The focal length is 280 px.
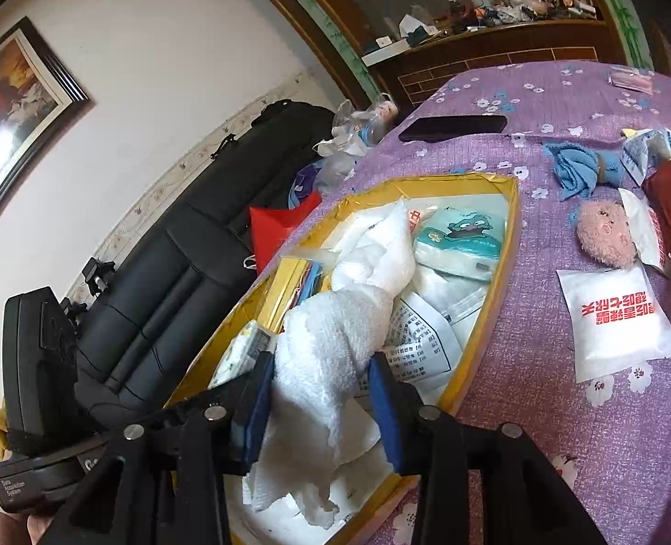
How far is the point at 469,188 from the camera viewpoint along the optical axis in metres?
0.196

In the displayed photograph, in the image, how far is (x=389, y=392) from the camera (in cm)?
8.5

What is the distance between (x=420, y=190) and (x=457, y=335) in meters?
0.133

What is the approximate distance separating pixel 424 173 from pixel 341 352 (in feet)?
0.854

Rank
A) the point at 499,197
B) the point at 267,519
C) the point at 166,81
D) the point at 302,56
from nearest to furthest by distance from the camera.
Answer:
the point at 267,519
the point at 499,197
the point at 166,81
the point at 302,56

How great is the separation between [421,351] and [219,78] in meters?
1.573

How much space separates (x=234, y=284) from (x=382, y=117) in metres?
0.879

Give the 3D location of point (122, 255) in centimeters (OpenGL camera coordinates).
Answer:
(-91.5, 8.5, -98.3)

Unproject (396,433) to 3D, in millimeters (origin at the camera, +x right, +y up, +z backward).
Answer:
(17, -44, -69)

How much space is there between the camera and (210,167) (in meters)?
1.126

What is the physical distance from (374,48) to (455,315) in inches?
55.79

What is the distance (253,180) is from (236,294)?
18.91 inches

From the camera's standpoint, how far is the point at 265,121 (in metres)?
1.207

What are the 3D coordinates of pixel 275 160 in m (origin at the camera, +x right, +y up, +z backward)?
(-0.257, 0.494, -1.163)

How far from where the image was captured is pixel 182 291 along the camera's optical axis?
3.077 ft

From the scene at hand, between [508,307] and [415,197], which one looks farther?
[415,197]

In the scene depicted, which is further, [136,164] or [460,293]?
[136,164]

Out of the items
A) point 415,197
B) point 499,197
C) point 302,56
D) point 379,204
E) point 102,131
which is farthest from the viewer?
point 302,56

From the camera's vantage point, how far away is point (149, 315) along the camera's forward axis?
888mm

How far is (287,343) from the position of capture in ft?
0.358

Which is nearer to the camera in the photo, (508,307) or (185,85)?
(508,307)

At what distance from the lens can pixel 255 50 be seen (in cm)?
120.6

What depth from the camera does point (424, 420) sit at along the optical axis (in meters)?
0.071
